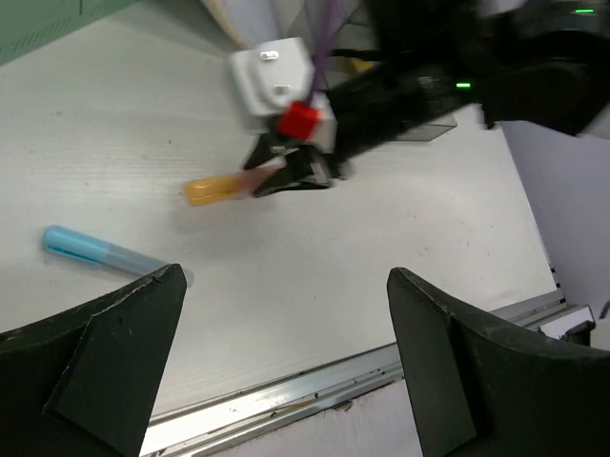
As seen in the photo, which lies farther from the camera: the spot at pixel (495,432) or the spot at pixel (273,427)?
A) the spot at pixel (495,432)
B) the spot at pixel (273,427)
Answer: B)
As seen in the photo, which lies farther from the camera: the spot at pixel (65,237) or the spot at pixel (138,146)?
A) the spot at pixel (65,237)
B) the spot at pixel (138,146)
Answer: B)
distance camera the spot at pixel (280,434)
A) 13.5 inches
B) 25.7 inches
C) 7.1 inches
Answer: A)
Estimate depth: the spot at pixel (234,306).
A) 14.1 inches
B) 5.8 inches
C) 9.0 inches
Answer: A)
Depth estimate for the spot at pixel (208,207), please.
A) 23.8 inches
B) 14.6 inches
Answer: B)
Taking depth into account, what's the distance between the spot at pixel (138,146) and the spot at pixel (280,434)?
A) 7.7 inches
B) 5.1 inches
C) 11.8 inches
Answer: C)
